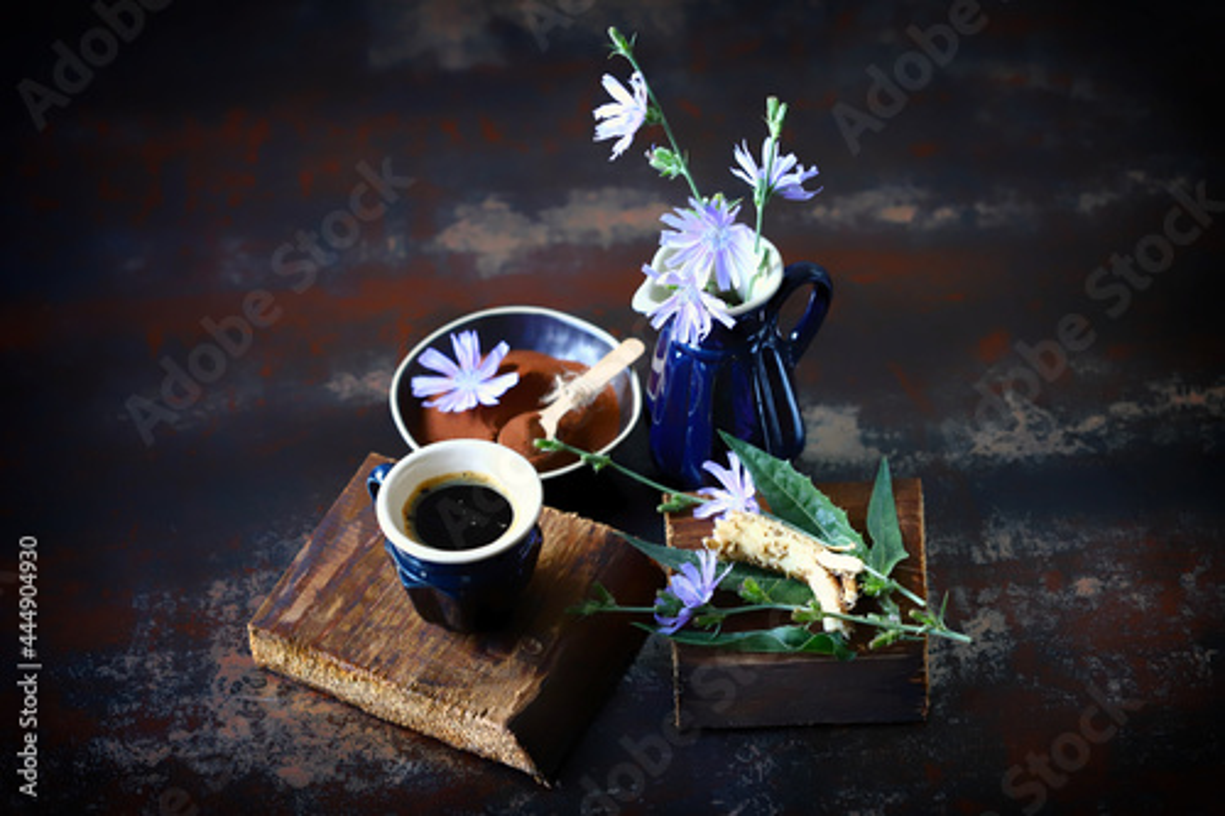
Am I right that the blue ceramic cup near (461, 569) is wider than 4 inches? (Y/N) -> N
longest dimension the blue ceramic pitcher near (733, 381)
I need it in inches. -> 4.0 inches, roughly.
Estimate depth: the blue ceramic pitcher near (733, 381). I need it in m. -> 0.886 meters or so.
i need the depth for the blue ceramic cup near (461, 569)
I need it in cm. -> 82.5 centimeters or so.
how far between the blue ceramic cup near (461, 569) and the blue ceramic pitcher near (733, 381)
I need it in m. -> Somewhere around 0.139 meters.
